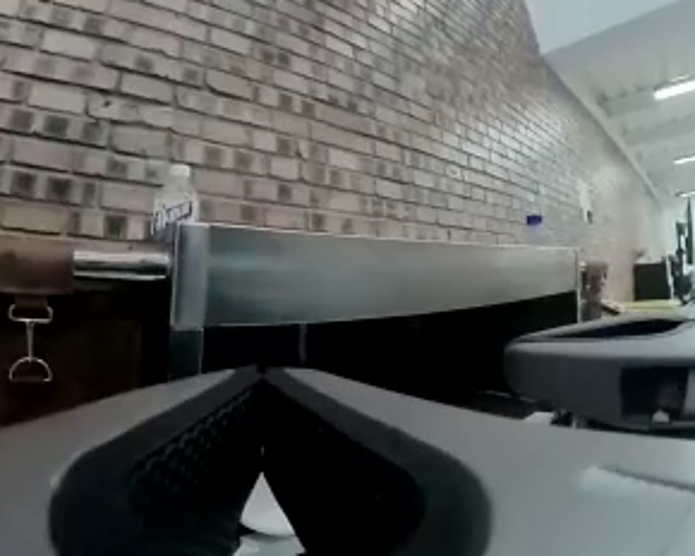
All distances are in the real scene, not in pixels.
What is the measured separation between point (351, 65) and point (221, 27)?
1.434 ft

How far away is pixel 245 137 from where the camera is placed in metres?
0.764

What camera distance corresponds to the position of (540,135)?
6.865ft

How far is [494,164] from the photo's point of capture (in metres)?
1.609

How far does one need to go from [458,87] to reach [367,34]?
1.856 feet

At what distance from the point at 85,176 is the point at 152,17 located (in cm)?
40.4

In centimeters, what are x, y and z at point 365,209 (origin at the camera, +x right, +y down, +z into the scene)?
(5.4, -19.1, 102.5)

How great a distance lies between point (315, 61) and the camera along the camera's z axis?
35.53 inches

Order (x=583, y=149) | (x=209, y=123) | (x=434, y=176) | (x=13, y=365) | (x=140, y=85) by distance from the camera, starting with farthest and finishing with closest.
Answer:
(x=583, y=149) → (x=434, y=176) → (x=209, y=123) → (x=140, y=85) → (x=13, y=365)

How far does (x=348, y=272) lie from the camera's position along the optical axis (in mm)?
332

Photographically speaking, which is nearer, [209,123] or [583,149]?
[209,123]

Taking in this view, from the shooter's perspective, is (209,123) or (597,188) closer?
(209,123)

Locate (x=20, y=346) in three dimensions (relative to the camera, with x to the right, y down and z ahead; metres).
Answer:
(-0.222, 0.061, 0.193)

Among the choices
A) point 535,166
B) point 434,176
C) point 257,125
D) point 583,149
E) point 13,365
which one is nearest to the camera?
point 13,365

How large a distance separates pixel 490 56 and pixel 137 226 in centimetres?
194.2

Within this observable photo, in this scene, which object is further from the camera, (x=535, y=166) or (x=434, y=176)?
(x=535, y=166)

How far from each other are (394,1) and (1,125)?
138.8 centimetres

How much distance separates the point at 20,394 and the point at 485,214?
1.580 metres

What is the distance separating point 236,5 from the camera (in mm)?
724

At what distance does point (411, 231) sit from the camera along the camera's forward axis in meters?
1.165

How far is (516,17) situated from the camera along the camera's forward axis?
2.119 meters

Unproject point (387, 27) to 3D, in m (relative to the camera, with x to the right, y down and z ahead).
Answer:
(0.183, -0.888, 1.127)

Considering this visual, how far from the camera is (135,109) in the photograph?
58.8 centimetres
